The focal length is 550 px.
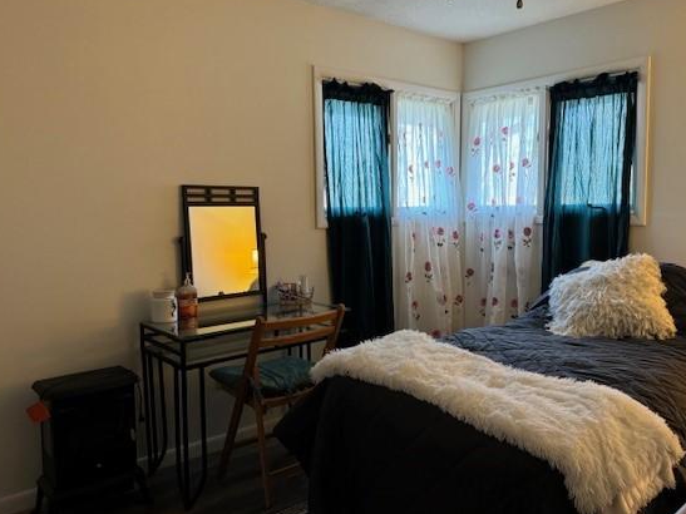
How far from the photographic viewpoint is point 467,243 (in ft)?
14.0

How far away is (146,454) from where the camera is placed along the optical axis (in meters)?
2.93

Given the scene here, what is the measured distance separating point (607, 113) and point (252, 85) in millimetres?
2160

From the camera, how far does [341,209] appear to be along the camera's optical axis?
355 centimetres

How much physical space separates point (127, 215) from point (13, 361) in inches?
32.2

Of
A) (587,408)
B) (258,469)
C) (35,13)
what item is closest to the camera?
(587,408)

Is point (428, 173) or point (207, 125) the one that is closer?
point (207, 125)

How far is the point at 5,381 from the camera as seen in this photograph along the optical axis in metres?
2.51

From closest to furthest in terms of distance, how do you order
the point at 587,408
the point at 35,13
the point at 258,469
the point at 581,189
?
the point at 587,408 < the point at 35,13 < the point at 258,469 < the point at 581,189

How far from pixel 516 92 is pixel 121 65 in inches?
102

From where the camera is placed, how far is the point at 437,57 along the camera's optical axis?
4070mm

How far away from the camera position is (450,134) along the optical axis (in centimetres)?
418

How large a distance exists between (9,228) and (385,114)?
2323mm

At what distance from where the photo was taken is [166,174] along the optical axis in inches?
114

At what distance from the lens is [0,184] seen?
244cm

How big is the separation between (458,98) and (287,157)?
63.7 inches

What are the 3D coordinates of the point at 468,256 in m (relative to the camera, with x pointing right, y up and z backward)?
(0.97, 0.00, -4.26)

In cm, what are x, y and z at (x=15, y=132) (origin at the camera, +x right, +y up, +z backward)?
(-142, 54, -247)

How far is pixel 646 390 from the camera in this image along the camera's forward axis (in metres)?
1.90

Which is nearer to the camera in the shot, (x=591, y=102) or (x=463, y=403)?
(x=463, y=403)

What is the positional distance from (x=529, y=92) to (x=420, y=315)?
1.75 metres

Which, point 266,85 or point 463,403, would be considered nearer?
point 463,403

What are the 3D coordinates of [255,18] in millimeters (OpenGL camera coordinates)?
(-497, 1357, -3147)
